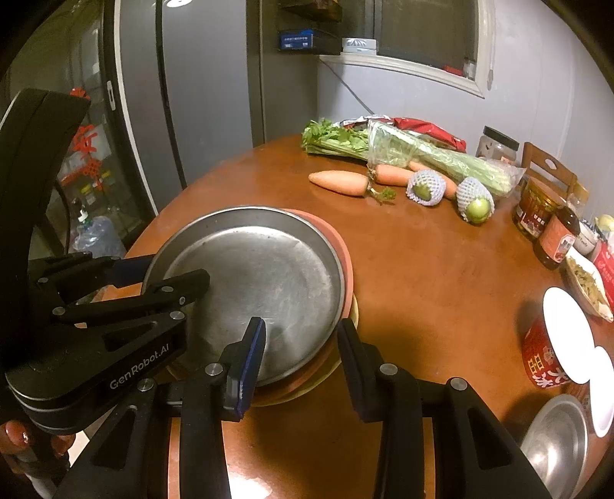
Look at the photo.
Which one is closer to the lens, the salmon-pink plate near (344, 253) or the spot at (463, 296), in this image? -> salmon-pink plate near (344, 253)
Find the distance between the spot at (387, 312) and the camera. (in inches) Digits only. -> 7.5
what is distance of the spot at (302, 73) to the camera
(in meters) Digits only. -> 0.888
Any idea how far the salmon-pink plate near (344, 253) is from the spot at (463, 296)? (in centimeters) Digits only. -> 14.6
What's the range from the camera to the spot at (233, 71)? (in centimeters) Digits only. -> 58.4
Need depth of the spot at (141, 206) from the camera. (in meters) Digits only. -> 1.395
